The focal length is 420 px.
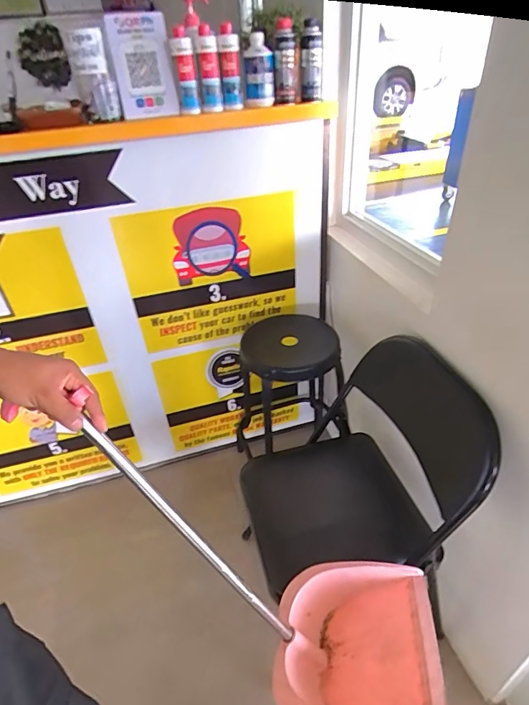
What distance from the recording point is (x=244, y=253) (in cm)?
123.3

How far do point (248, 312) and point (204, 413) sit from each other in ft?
1.493

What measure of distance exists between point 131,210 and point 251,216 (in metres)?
0.318

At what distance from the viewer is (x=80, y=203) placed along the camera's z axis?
1.042 meters

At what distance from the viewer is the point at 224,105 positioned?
1.003 metres

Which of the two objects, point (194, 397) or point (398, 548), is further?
point (194, 397)

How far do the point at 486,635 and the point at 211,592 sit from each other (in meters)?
0.747

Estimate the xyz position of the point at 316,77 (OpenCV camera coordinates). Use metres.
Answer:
(0.120, -0.636, 0.963)

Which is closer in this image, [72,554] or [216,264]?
[216,264]

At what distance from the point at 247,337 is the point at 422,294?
52.1cm

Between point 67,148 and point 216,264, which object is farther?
point 216,264

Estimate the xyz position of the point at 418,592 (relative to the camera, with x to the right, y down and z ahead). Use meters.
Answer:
(0.270, 0.419, 0.727)

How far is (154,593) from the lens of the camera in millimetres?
1303

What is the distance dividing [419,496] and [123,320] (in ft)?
3.303

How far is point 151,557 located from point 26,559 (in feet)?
1.366

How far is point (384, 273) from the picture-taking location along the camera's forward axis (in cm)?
107.0

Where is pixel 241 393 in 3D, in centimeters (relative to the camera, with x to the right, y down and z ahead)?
(-8.4, 15.3, 154.2)

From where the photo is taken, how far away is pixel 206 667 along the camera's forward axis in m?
1.127

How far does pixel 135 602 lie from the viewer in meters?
1.289

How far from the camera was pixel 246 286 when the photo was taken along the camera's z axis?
130.7 cm

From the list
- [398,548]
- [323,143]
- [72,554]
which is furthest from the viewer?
[72,554]

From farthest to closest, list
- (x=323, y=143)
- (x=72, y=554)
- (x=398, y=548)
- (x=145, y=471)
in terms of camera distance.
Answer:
(x=145, y=471) → (x=72, y=554) → (x=323, y=143) → (x=398, y=548)

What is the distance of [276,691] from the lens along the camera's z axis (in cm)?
64.4
